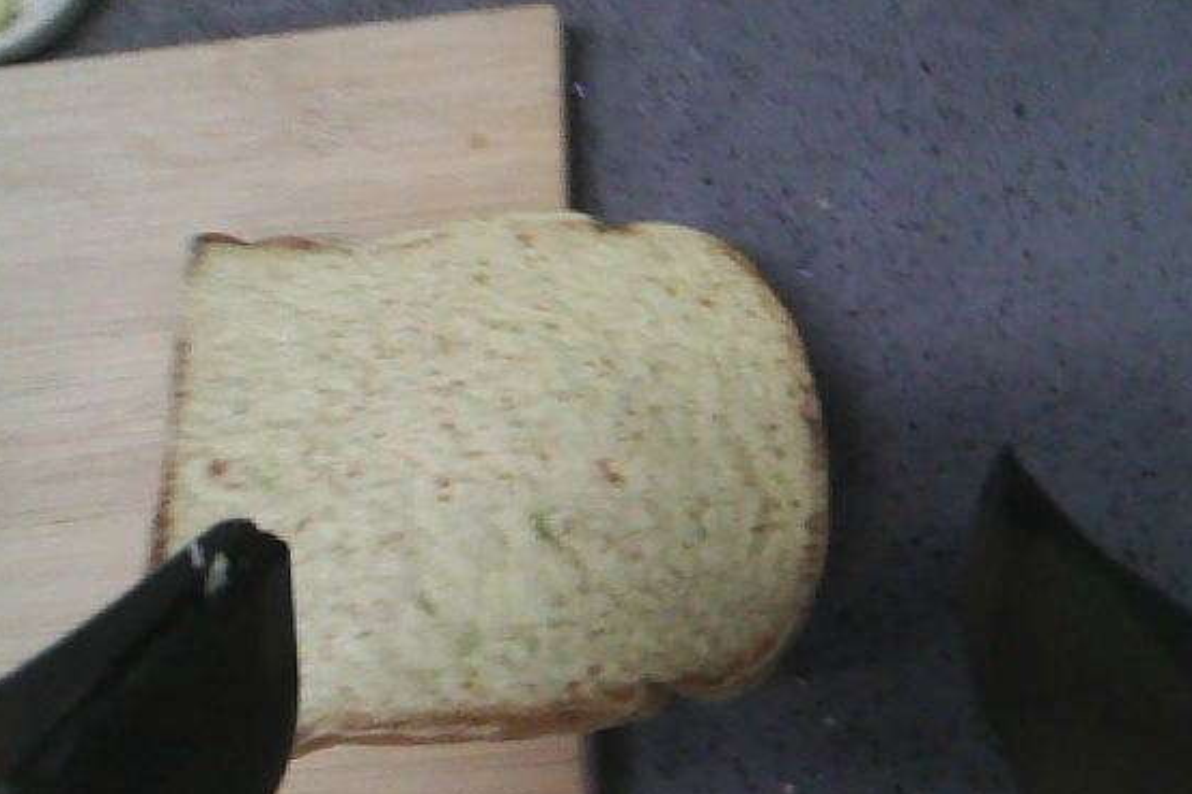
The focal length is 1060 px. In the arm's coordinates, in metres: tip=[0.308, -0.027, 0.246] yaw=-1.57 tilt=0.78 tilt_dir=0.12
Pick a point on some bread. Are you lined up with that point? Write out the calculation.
Bread: at (523, 435)
Spot straight below the gripper: (688, 670)
Error right in the image ≈ -0.034 m
Error up in the image ≈ 0.049 m
Image right, in the arm's axes = (cos(yaw), sin(yaw)) = (cos(-1.57), sin(-1.57)) = (0.001, -1.000)
Image up, in the arm's axes = (-sin(yaw), cos(yaw)) = (1.000, 0.001)
Move = error right · image right + error up · image up = -0.034 · (0.001, -1.000) + 0.049 · (1.000, 0.001) = (0.049, 0.034) m
Goal = tip + move = (0.308, -0.027) + (0.049, 0.034) = (0.357, 0.007) m
Distance to move = √(0.049² + 0.034²) = 0.060 m
Lined up (within 0.02 m)? 0.060 ≥ 0.02, so no
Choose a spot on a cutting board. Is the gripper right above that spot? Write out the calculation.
Cutting board: at (69, 177)
Spot straight below the gripper: (688, 670)
Error right in the image ≈ -0.159 m
Error up in the image ≈ 0.130 m
Image right, in the arm's axes = (cos(yaw), sin(yaw)) = (cos(-1.57), sin(-1.57)) = (0.001, -1.000)
Image up, in the arm's axes = (-sin(yaw), cos(yaw)) = (1.000, 0.001)
Move = error right · image right + error up · image up = -0.159 · (0.001, -1.000) + 0.130 · (1.000, 0.001) = (0.130, 0.159) m
Goal = tip + move = (0.308, -0.027) + (0.130, 0.159) = (0.438, 0.132) m
Distance to move = √(0.130² + 0.159²) = 0.205 m
Lined up (within 0.02 m)? 0.205 ≥ 0.02, so no
